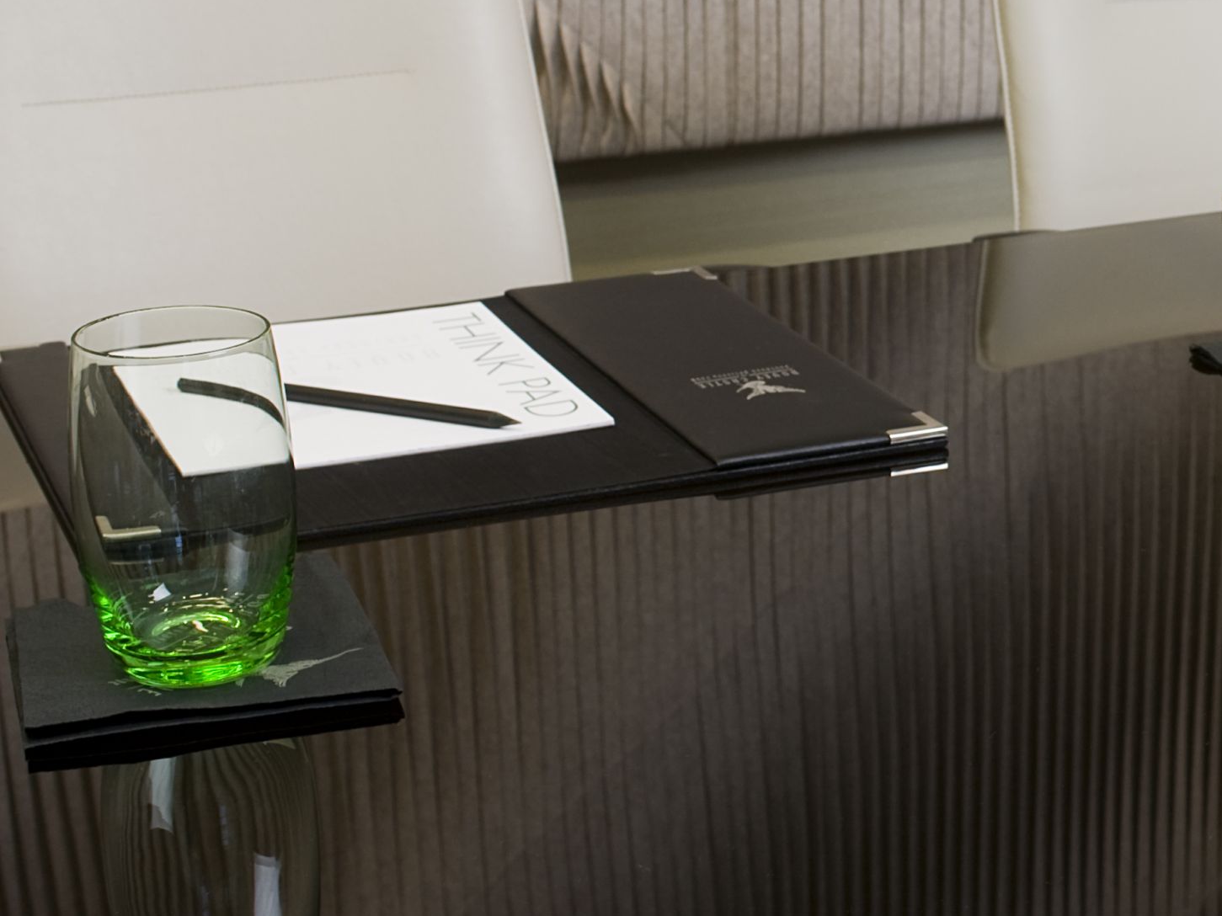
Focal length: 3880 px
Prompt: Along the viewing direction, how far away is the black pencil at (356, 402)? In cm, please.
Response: It's about 150.9 cm away.

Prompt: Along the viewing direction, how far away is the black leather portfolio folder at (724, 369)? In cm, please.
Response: It's about 155.1 cm away.

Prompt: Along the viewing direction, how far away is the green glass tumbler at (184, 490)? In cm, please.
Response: It's about 123.5 cm away.

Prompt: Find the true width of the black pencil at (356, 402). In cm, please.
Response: Just about 0.6 cm.

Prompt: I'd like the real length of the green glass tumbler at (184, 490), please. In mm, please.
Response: 121 mm.

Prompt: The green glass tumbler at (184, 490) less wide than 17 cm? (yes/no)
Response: Yes.

